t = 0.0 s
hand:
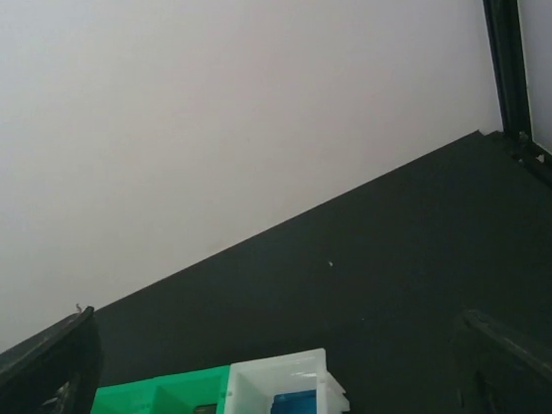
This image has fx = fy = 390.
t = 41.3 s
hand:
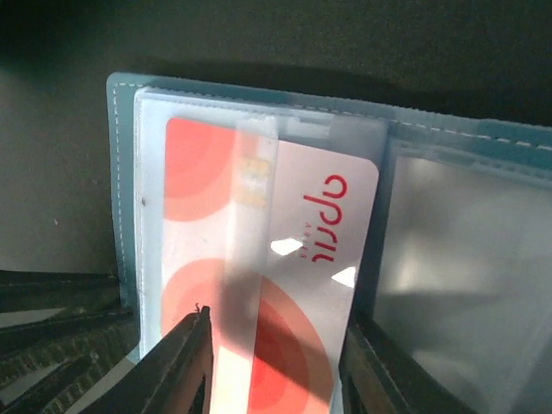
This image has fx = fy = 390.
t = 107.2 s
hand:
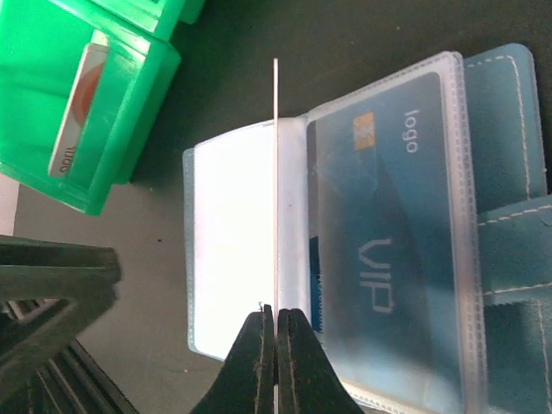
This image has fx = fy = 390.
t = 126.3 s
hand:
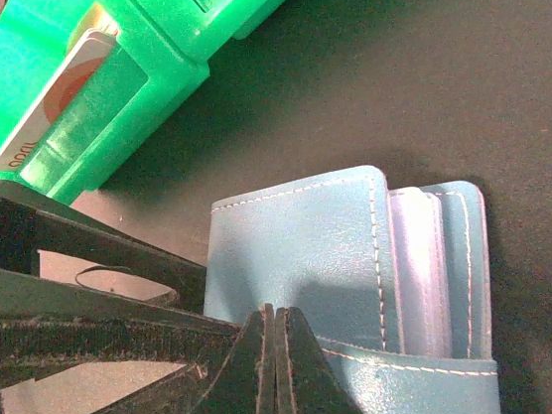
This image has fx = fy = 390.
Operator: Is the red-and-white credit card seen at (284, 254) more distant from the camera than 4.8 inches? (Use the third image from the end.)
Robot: no
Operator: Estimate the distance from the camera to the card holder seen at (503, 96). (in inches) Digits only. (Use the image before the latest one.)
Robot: 4.3
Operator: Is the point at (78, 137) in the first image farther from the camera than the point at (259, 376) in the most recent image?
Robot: yes
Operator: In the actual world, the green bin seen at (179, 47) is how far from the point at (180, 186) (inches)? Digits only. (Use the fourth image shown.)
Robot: 2.3
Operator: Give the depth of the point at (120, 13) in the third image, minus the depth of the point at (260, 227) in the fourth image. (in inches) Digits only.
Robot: 3.2
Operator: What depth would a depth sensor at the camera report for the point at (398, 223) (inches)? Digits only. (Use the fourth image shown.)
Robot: 3.7
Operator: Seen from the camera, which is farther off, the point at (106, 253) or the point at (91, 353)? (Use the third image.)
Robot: point at (91, 353)
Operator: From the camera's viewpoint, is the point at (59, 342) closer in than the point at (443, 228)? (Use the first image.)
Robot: yes
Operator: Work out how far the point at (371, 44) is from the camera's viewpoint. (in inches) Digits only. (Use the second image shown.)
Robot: 3.2
